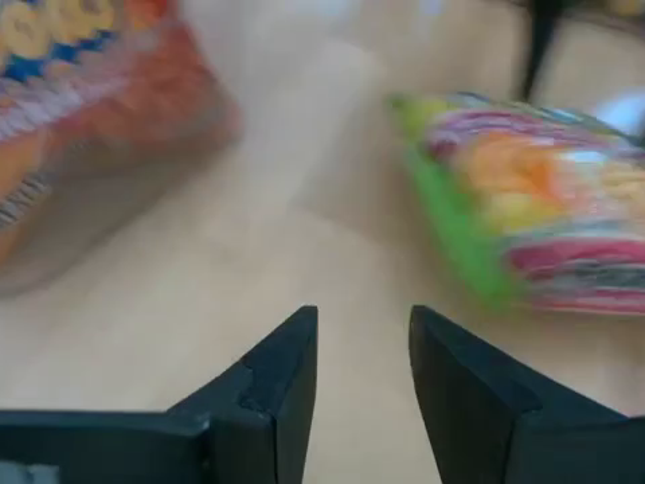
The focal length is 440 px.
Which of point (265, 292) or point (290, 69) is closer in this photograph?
point (265, 292)

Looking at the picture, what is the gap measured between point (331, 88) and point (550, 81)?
132 mm

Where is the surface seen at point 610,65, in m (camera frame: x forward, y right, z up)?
(0.275, 0.183, 0.112)

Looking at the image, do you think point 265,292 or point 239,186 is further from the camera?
point 239,186

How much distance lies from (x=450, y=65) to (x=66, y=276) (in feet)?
0.77

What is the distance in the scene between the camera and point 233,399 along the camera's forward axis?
0.06m

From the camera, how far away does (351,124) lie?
0.23m

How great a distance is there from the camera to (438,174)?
16.0 centimetres

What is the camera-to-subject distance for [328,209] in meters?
0.20

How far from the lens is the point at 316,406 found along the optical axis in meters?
0.15

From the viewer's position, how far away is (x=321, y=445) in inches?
5.64

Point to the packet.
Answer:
[586, 217]

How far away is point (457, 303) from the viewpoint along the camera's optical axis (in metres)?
0.18

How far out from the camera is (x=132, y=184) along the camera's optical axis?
0.20m

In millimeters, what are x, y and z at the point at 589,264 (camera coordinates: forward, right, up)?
(127, 78, -7)

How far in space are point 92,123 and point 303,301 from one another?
0.10 metres

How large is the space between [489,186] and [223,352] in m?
0.11

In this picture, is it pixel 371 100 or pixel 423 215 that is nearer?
pixel 423 215
